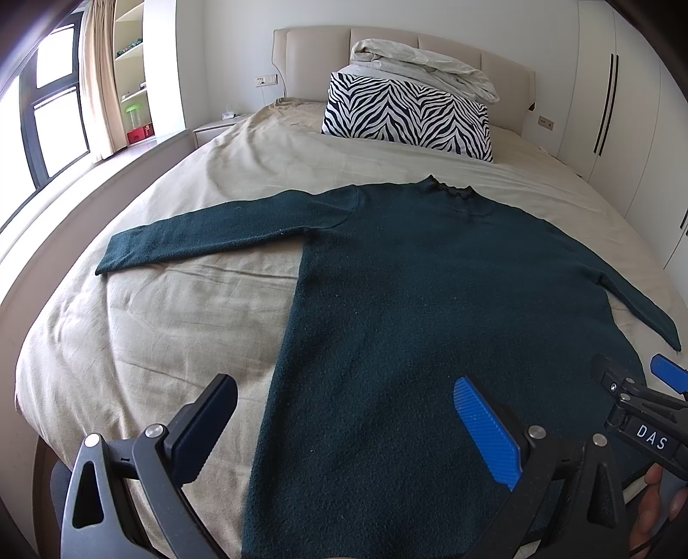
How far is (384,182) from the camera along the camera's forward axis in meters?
0.45

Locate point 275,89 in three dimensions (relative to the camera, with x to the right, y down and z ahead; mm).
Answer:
(-536, -1614, 1528)

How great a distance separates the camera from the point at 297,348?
0.23m

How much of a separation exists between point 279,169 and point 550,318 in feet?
1.86

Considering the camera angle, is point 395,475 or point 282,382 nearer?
point 395,475

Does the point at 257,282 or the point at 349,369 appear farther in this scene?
the point at 257,282

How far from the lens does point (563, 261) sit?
33.4 cm

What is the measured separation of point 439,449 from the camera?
0.17 metres

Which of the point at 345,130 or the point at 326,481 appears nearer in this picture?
the point at 326,481

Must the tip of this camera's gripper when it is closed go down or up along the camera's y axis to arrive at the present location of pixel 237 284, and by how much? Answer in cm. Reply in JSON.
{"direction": "up", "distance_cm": 5.0}

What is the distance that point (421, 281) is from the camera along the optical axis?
0.29 m

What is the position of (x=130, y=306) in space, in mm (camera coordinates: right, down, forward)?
(-257, 10, 240)

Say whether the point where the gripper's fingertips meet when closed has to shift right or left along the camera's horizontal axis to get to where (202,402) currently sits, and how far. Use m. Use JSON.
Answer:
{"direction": "left", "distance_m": 0.053}

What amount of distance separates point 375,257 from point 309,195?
18.6 centimetres

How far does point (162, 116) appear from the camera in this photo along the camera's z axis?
1.34m

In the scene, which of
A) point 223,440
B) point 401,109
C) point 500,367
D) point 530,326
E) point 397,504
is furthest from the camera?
point 401,109

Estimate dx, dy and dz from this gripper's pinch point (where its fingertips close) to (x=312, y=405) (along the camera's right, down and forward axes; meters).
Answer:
(-0.025, 0.048, 0.062)

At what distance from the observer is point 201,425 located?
0.08 meters

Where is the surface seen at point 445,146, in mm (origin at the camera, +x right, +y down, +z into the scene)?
(331, -497, 725)

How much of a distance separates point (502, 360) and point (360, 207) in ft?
0.96

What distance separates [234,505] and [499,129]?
2.14 meters

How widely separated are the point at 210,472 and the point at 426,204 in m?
0.45

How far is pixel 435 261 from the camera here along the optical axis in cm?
31.2

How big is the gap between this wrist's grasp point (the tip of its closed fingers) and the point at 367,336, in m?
0.11

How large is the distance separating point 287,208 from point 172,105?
6.661 ft

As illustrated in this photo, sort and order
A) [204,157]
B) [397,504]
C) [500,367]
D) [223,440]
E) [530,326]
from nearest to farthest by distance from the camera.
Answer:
[397,504]
[223,440]
[500,367]
[530,326]
[204,157]

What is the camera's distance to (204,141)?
1470 millimetres
